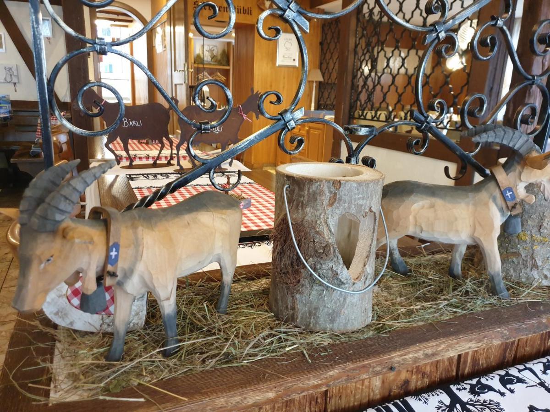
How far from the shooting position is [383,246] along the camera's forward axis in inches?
46.0

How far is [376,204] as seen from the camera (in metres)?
0.75

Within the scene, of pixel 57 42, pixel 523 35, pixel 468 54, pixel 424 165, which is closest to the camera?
pixel 523 35

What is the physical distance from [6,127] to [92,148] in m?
1.62

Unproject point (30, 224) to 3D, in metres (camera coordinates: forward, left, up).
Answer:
(0.49, 0.29, -0.02)

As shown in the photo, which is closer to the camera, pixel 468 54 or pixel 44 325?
pixel 44 325

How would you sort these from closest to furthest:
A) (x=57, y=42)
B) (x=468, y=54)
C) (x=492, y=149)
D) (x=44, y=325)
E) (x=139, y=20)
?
(x=44, y=325) < (x=492, y=149) < (x=57, y=42) < (x=468, y=54) < (x=139, y=20)

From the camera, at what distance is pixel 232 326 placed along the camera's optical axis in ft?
2.49

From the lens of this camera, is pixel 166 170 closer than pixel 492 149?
No

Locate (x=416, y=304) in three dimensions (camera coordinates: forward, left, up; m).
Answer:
(0.88, -0.30, -0.21)

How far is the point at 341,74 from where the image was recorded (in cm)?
220

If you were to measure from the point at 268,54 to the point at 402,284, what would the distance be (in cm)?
438

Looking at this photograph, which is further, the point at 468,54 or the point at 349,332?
the point at 468,54

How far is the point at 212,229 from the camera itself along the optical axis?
0.67 meters

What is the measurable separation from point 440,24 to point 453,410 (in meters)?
0.75

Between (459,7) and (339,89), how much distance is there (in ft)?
8.05

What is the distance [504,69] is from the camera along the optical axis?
4.88ft

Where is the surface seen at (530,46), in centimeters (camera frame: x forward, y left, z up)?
(91, -57, 35)

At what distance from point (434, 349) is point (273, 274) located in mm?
329

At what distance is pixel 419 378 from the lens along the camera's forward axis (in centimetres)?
82

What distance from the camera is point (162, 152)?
113 inches

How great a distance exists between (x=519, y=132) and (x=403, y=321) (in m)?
0.45

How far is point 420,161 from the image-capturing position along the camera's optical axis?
1849 millimetres
